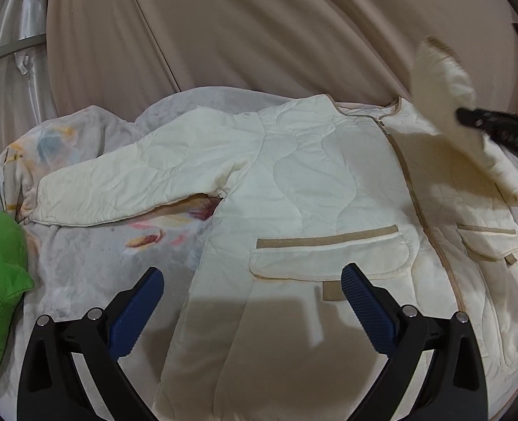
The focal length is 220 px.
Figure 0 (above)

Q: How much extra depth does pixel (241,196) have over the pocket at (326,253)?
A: 57 mm
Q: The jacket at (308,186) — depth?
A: 257 mm
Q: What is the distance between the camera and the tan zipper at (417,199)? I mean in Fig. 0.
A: 239 mm
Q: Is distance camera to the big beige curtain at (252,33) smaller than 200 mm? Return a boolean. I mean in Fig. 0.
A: false
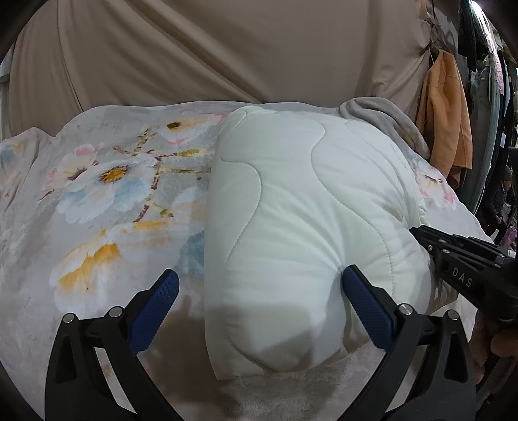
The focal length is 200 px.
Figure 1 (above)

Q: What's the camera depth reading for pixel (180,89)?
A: 479 mm
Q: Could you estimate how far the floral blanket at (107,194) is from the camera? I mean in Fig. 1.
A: 254 mm
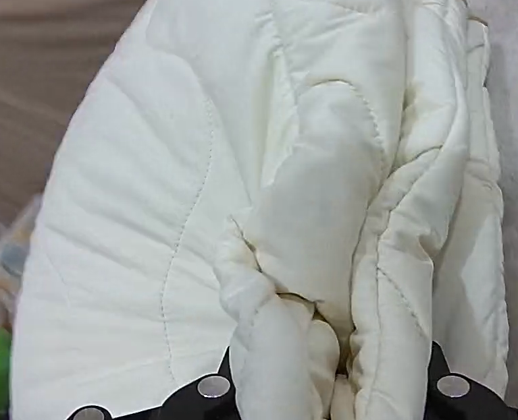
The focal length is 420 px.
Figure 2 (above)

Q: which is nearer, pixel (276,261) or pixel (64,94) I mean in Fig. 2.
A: pixel (276,261)
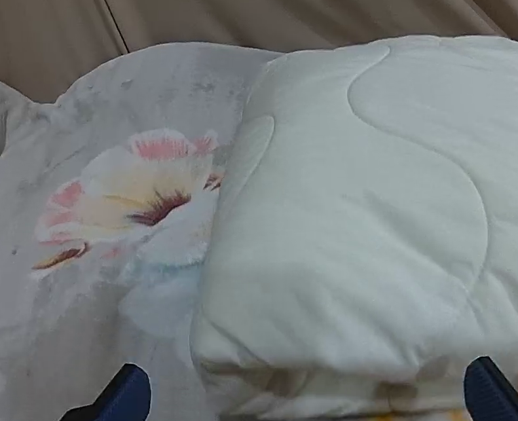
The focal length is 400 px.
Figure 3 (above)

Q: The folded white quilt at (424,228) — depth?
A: 124 mm
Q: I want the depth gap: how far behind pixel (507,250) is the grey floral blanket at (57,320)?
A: 127 mm
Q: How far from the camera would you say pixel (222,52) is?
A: 513 mm
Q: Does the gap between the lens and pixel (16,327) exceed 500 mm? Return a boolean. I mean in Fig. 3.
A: false
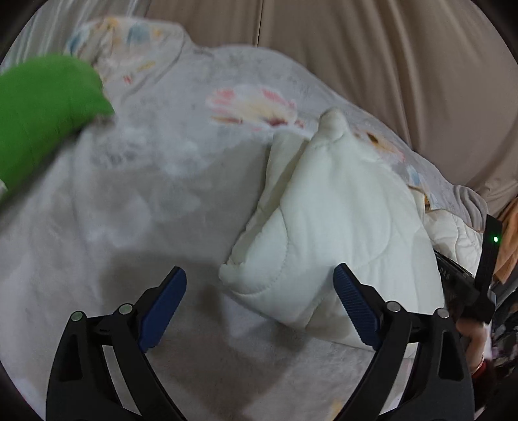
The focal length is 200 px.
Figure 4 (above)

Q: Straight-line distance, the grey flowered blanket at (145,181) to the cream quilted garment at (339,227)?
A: 179 mm
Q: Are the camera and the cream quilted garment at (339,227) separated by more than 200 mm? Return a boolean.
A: false
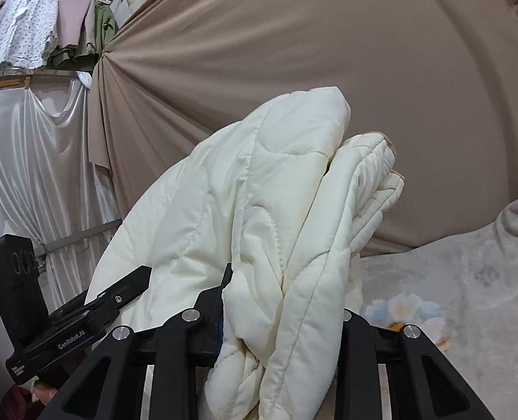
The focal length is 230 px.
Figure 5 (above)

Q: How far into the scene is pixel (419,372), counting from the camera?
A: 44 mm
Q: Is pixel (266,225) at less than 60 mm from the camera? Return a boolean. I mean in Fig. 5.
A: false
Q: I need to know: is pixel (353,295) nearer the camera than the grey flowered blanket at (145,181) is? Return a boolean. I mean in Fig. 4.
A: true
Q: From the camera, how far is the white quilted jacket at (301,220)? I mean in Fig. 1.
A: 121 mm
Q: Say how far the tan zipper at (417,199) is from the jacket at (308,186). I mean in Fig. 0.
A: 158 mm
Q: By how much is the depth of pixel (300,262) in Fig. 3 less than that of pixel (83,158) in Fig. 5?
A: 646 mm
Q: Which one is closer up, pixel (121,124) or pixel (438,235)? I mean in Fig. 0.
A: pixel (438,235)
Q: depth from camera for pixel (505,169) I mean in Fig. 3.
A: 128 mm
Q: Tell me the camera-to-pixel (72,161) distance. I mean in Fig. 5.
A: 730 mm
